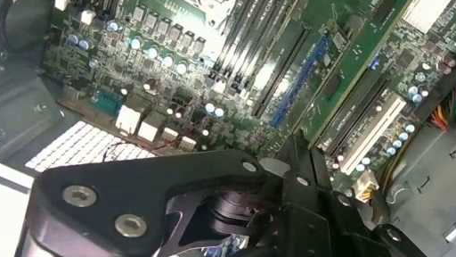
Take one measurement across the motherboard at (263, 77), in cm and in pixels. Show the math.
Real size ≈ 35.1 cm
Endpoints: (49, 77), (446, 77)
Size in pixels = 446 - 49 = 397 px
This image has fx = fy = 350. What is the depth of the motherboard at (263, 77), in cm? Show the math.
Depth = focal length · real size / size in pixels = 350 · 35.1 / 397 = 30.9 cm
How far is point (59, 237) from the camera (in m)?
0.07
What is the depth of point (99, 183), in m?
0.08
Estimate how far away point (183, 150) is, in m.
0.33
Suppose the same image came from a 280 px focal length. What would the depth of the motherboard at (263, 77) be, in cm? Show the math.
Depth = focal length · real size / size in pixels = 280 · 35.1 / 397 = 24.8 cm
